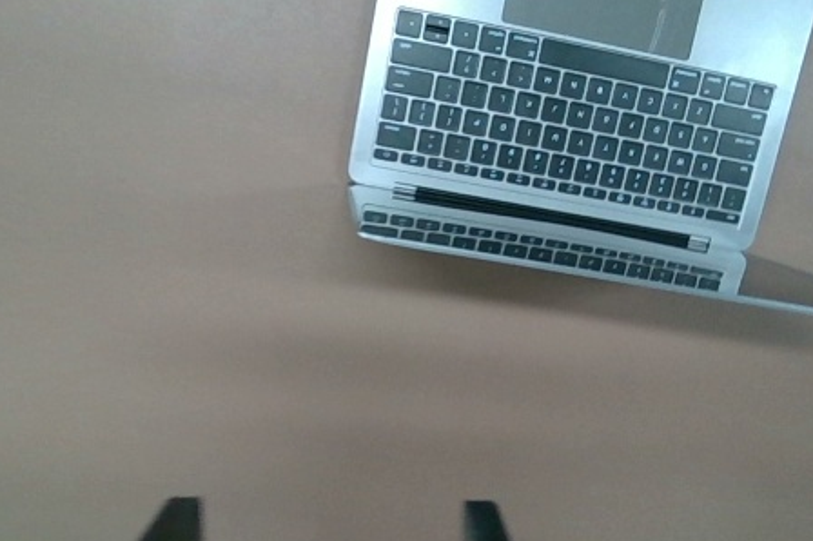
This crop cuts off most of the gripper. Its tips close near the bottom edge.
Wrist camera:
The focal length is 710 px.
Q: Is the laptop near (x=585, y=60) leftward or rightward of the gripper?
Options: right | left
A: right
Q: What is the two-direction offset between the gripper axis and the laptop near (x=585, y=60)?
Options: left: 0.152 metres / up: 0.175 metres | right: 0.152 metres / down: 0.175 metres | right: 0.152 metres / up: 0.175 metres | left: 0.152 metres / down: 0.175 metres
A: right: 0.152 metres / up: 0.175 metres
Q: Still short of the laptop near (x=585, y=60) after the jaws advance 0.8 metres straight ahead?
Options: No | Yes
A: No
